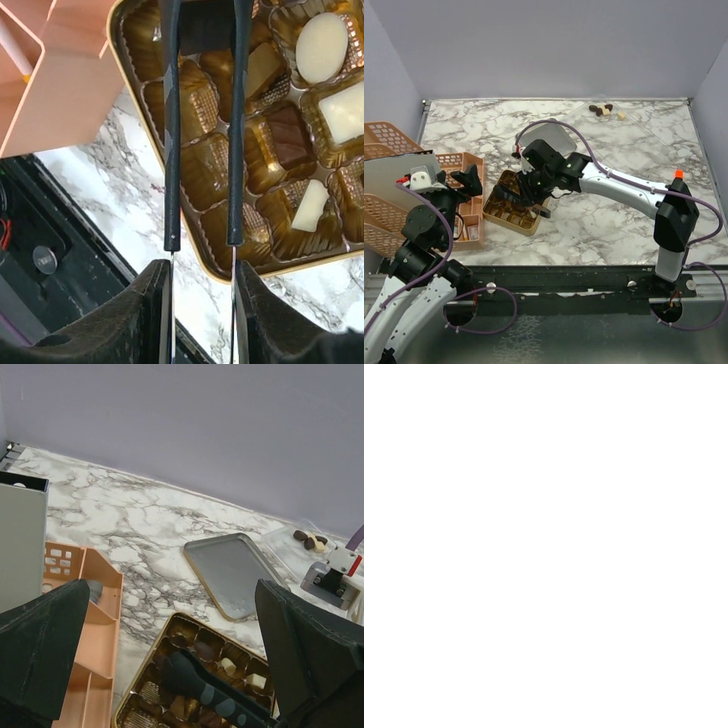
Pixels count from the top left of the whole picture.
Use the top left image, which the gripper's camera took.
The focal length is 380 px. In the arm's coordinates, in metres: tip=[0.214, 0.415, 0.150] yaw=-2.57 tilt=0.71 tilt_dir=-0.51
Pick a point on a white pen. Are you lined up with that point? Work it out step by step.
White pen: at (1, 31)
Going straight down, the gripper lands at: (265, 216)
Error right in the picture ≈ -0.161 m
Error up in the picture ≈ 0.114 m
Picture right, in the arm's axes = (cos(yaw), sin(yaw)) = (cos(-2.57), sin(-2.57)) = (-0.841, -0.541)
Picture up, in the arm's axes = (-sin(yaw), cos(yaw)) = (0.541, -0.841)
Move = error right × picture right + error up × picture up = -0.161 × (-0.841, -0.541) + 0.114 × (0.541, -0.841) = (0.197, -0.009) m
Target = tip + move = (0.214, 0.415) + (0.197, -0.009) = (0.411, 0.406) m
Distance to move = √(0.197² + (-0.009)²) = 0.197 m
Lined up (within 0.02 m)? 0.197 ≥ 0.02, so no
